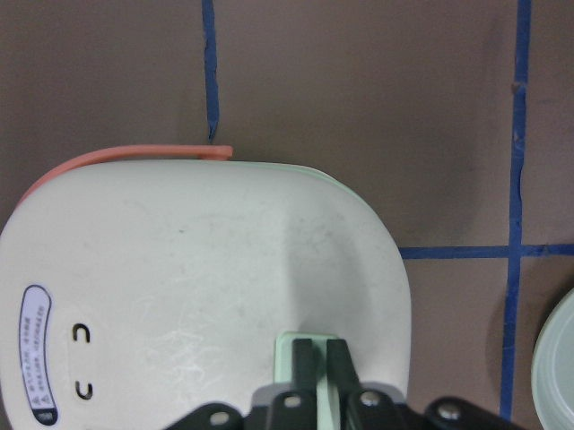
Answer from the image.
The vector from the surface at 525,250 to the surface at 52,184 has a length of 13.3 inches.
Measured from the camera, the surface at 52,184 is 6.9 inches away.
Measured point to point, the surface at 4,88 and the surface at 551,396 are 20.6 inches apart.
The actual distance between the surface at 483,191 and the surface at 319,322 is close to 9.0 inches.
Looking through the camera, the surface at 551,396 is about 13.5 inches away.
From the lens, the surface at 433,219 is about 13.4 inches away.
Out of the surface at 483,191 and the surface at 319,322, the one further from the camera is the surface at 483,191.
